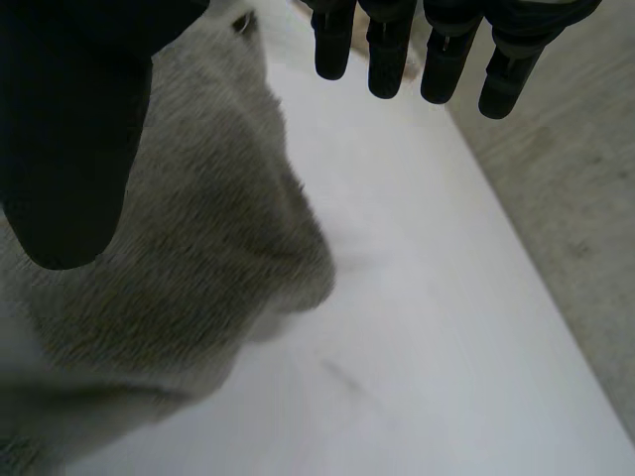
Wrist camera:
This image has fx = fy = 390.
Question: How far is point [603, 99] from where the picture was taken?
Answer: ~0.567 m

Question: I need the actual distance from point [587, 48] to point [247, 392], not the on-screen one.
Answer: ~0.678 m

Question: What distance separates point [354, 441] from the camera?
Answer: ~0.252 m

